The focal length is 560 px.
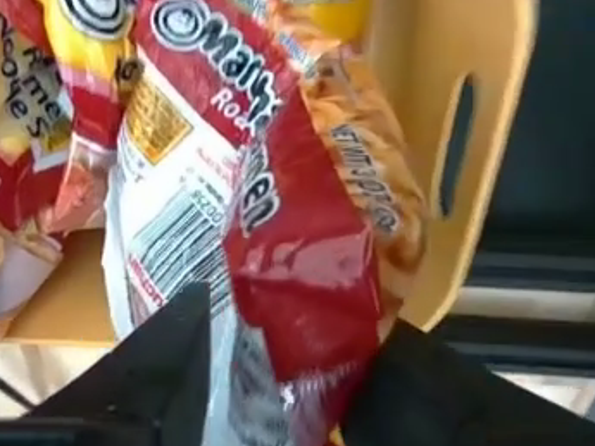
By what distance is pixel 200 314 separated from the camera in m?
0.088

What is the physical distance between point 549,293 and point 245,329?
0.219 metres

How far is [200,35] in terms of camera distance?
0.121 meters

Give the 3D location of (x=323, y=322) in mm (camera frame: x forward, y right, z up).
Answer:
(74, 3, -13)

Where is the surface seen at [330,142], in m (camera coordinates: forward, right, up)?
(0.087, 0.005, 0.012)

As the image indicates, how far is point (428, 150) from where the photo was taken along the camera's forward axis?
6.61 inches

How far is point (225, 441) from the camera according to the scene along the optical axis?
90 millimetres

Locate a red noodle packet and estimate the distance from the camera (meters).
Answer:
(254, 240), 0.077 meters

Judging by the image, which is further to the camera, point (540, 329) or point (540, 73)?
point (540, 329)

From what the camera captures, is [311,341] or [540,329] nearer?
[311,341]

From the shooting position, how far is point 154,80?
0.416ft

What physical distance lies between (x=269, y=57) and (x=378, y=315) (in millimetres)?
60

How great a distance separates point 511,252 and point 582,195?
0.122ft

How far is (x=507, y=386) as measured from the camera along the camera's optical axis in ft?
0.232

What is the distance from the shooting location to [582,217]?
26.4 cm

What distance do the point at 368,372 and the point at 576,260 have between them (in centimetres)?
21.2

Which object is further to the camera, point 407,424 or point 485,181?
point 485,181

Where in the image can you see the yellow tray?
[469,136]

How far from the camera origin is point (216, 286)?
103 millimetres
